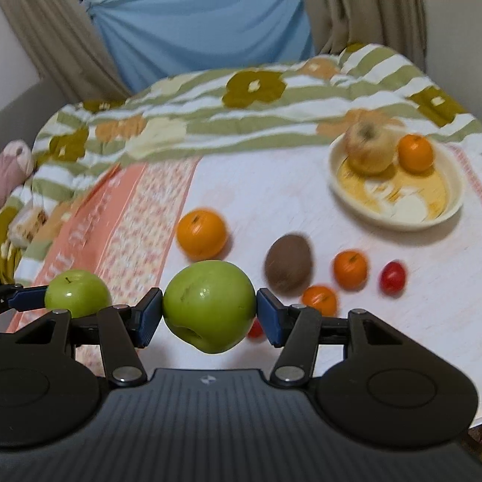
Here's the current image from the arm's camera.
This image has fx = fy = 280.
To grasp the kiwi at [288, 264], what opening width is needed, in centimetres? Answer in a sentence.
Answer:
The kiwi at [288, 264] has a width of 5.1 centimetres.
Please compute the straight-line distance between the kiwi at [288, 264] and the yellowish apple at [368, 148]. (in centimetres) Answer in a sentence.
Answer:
The 3D distance between the kiwi at [288, 264] and the yellowish apple at [368, 148] comes to 18.3 centimetres.
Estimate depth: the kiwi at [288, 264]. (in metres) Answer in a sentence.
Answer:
Measured from the camera, the kiwi at [288, 264] is 0.255 metres away.
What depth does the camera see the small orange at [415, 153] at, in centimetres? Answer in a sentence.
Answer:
The range from the camera to the small orange at [415, 153] is 27.9 centimetres.
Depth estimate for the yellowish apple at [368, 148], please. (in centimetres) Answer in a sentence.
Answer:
Measured from the camera, the yellowish apple at [368, 148] is 28.8 centimetres away.
